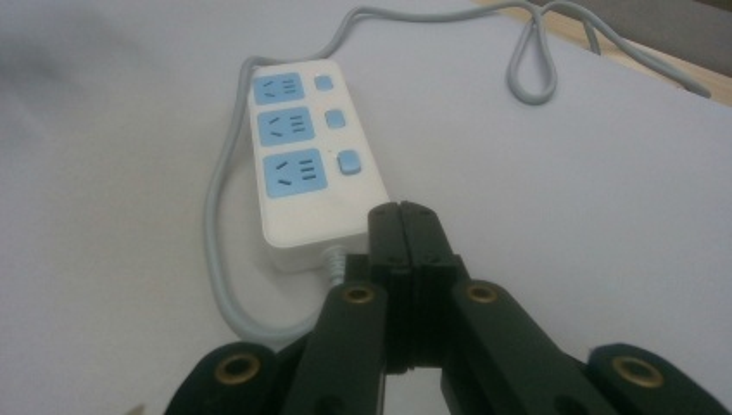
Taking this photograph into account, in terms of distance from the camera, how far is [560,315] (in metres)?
0.200

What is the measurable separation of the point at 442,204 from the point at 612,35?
0.968ft

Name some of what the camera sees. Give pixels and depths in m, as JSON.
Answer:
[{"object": "power strip", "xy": [302, 156], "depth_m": 0.224}]

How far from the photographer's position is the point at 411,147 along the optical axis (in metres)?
0.273

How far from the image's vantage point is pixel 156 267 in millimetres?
210

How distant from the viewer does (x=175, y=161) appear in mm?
259

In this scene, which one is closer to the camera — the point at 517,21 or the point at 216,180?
the point at 216,180

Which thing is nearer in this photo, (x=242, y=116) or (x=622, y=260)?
(x=622, y=260)

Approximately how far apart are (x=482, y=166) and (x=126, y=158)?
24.9 centimetres

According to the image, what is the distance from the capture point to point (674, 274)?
0.216 m

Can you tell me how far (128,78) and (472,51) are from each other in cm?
30.7

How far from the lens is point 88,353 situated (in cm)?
18.2

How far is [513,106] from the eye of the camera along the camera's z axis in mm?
304

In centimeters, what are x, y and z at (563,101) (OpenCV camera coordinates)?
(16.6, -8.9, 31.0)

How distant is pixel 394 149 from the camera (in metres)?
0.271

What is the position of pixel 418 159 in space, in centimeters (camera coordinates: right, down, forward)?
(3.8, -3.4, 26.5)

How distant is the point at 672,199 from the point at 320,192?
0.235 metres

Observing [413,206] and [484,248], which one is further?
[484,248]
